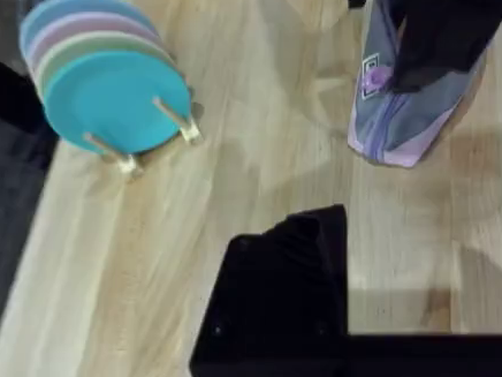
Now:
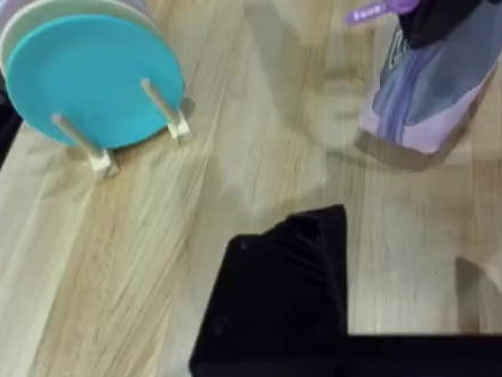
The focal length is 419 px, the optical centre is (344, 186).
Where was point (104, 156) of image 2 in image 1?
[130, 160]
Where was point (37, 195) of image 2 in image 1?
[80, 194]
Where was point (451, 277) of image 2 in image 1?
[427, 253]
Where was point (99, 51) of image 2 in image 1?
[116, 76]
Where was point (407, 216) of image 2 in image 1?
[389, 200]
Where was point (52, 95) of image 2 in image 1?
[82, 115]
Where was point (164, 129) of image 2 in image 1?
[178, 133]
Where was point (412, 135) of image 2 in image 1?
moved
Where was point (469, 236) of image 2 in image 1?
[444, 217]
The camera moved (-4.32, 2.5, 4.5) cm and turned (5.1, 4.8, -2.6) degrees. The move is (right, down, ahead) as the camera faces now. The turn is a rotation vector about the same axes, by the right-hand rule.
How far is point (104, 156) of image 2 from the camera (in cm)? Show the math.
Same point in image 1: (130, 160)
Lens distortion: small
With the camera's turn undone = (130, 160) rotated by (-5.1, -4.8, 2.6) degrees = (85, 186)
Disparity in y = 186 - 156 = 30 px
Pixels from centre = 186 - 186 = 0 px
Depth = (focal length * move down - pixels from centre * move ahead) / disparity = (419 * 2.5 - 0 * 4.5) / 30 = (1047.5 - 0) / 30 = 1047.5 / 30 = 34.9 cm
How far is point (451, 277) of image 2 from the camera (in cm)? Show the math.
Same point in image 1: (427, 253)
Lens distortion: small
With the camera's turn undone = (427, 253) rotated by (-5.1, -4.8, 2.6) degrees = (388, 294)
Disparity in x = 388 - 451 = -63 px
Pixels from centre = 388 - 344 = 44 px
Depth = (focal length * move right - pixels from centre * move ahead) / disparity = (419 * (-4.32) - 44 * 4.5) / (-63) = (-1810.08 - 198) / (-63) = -2008.08 / (-63) = 31.9 cm
